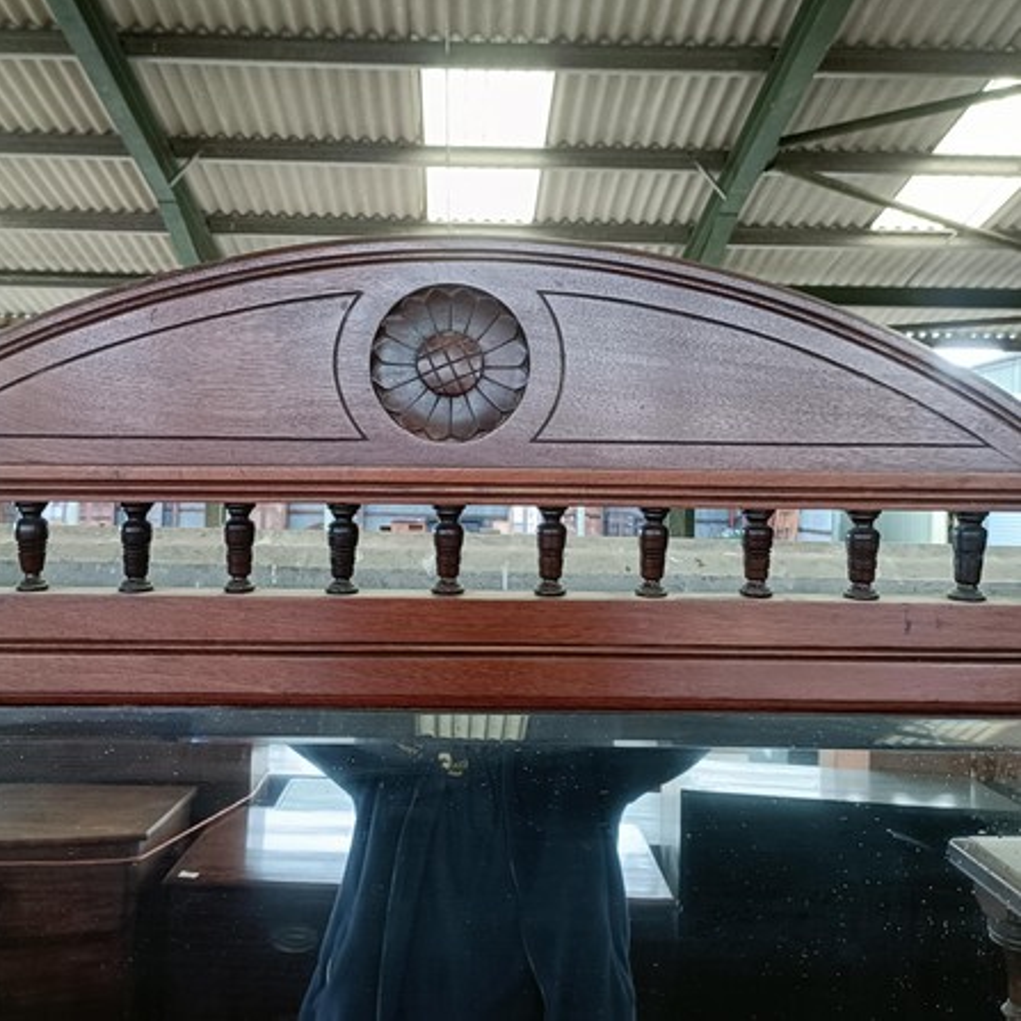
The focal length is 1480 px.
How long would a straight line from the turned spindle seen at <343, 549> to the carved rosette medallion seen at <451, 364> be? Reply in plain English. Roughly 0.2 m in a straight line.
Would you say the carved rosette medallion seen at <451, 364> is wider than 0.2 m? No.
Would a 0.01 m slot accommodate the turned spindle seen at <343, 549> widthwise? No.
